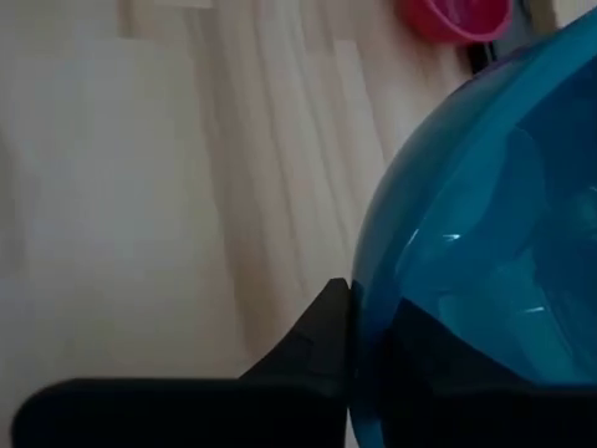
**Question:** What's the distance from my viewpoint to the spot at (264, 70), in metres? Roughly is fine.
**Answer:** 0.30

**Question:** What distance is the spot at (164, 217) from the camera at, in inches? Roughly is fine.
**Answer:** 10

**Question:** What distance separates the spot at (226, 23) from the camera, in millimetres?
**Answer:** 294

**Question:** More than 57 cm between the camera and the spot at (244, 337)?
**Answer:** No

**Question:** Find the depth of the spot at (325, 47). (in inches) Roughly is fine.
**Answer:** 13

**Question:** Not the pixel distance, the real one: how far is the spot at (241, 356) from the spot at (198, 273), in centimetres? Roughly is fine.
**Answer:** 6

